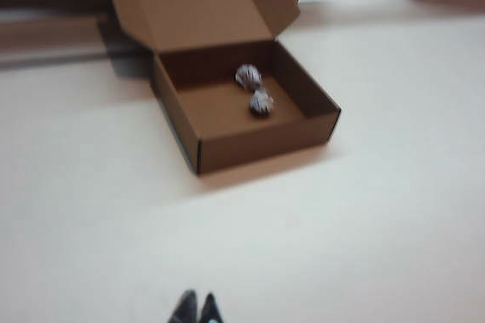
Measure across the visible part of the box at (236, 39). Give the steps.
Real size ~ 24.7 cm
Endpoints: (153, 74), (297, 15)
Apparent size = sqrt((297 - 153)**2 + (74 - 15)**2) = 156 px
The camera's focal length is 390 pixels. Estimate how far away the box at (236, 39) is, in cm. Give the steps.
Depth = focal length * real size / apparent size = 390 * 24.7 / 156 = 61.8 cm
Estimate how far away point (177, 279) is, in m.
0.39
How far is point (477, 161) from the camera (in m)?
0.57
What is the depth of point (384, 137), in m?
0.58
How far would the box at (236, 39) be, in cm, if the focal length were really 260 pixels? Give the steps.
Depth = focal length * real size / apparent size = 260 * 24.7 / 156 = 41.2 cm
